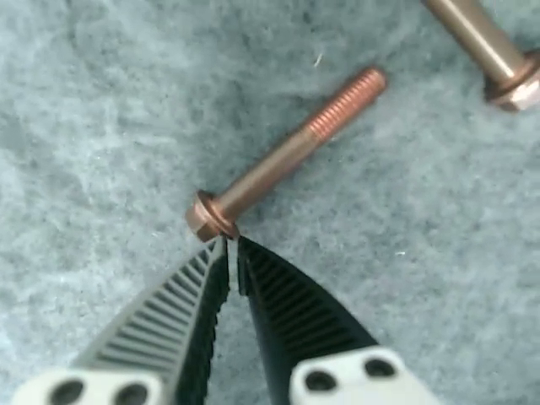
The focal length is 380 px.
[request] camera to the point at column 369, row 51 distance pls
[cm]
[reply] 11 cm
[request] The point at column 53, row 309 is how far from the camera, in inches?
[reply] 6 in
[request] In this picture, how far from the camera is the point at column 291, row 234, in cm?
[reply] 13 cm
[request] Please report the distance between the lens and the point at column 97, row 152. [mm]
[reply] 121 mm
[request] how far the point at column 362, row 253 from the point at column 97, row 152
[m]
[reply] 0.09 m
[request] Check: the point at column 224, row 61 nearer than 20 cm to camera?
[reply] Yes
